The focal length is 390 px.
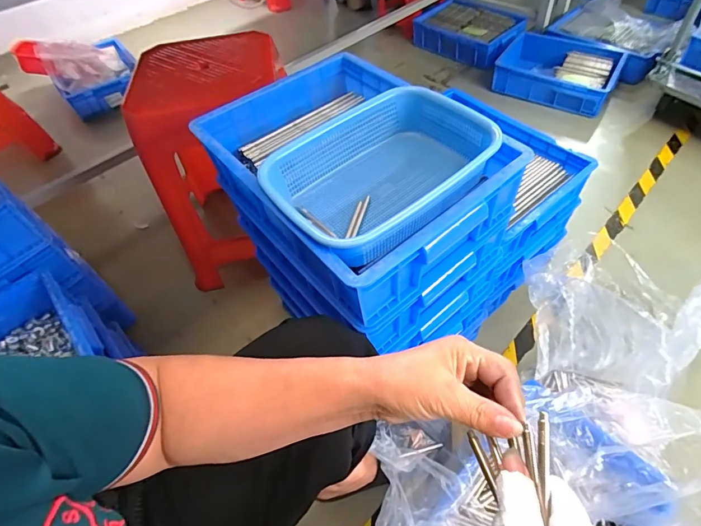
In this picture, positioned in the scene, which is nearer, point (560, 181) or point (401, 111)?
point (401, 111)

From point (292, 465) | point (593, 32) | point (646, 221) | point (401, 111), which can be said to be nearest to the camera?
point (292, 465)

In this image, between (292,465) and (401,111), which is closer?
(292,465)

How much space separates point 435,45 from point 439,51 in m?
0.029

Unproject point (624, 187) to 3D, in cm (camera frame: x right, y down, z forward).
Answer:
(80.1, -22.2, 108.0)

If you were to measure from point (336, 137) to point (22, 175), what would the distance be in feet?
4.254

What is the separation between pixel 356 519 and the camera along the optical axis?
2.309 feet

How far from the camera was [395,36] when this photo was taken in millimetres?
1663

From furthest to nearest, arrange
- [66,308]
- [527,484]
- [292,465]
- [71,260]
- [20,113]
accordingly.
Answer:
[20,113]
[71,260]
[66,308]
[292,465]
[527,484]

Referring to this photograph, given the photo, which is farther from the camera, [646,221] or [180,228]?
[646,221]

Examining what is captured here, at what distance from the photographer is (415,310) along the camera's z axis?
0.530 meters

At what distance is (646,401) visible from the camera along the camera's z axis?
48.8 centimetres

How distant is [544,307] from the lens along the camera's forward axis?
32.29 inches

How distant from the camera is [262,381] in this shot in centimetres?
33.6

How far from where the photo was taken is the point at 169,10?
1946 mm

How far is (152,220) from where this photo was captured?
4.104ft

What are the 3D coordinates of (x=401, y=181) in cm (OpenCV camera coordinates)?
(7.4, -11.6, 54.5)

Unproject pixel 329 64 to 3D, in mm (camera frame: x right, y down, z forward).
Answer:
(-33, -335, 657)

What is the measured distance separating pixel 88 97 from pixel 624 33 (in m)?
1.990

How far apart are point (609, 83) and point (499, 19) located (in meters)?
0.593

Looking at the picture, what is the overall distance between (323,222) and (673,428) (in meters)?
0.509

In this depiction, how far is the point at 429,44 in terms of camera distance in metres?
1.680

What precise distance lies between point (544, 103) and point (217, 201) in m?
1.238
